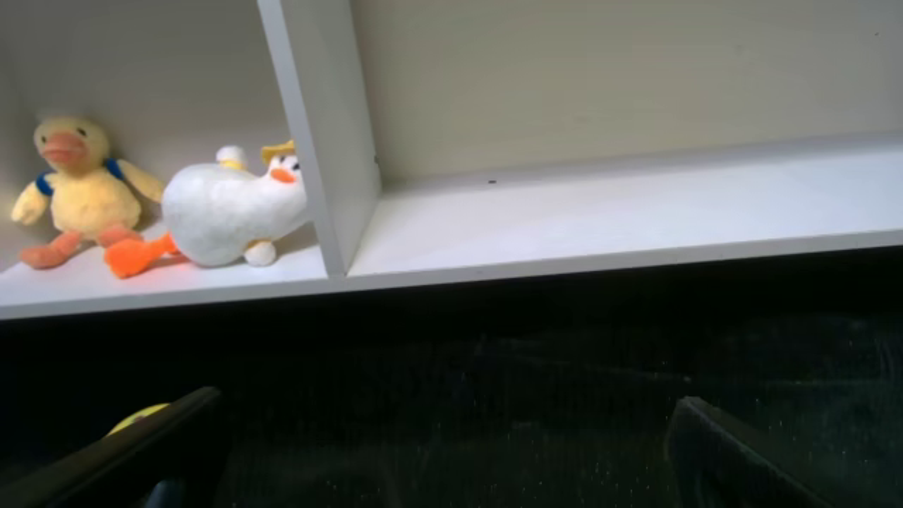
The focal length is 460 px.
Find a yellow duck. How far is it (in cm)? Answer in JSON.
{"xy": [95, 206], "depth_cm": 39.9}
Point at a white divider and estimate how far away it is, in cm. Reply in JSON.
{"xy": [308, 26], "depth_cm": 27.9}
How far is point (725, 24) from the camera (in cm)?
40.1
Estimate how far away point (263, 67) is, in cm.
40.9
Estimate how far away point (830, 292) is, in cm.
37.9
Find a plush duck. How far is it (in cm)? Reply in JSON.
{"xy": [233, 210], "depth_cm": 31.8}
